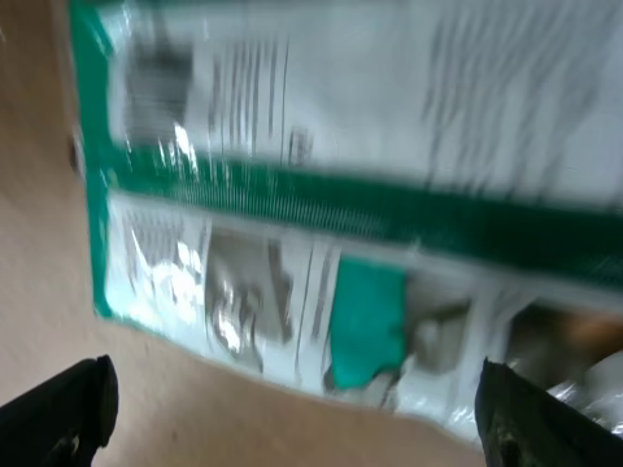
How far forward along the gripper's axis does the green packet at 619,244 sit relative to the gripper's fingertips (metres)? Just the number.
0.014

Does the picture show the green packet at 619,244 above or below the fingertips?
above

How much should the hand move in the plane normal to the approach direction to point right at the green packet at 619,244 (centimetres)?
right 7.6, up 2.9

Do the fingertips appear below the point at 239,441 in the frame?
no

